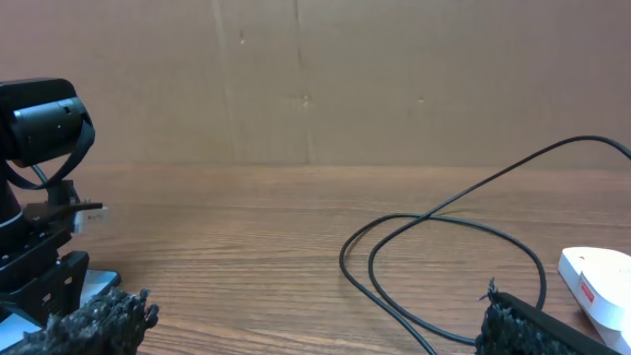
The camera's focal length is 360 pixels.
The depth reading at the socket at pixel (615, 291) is 26.3 cm.
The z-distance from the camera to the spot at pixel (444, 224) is 44.5 cm.
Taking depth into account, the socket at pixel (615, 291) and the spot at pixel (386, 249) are 20.6 cm apart.
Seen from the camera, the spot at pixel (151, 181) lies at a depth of 63.4 cm.
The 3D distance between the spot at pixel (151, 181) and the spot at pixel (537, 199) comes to 61.7 cm.
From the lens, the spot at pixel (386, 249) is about 41.1 cm away.
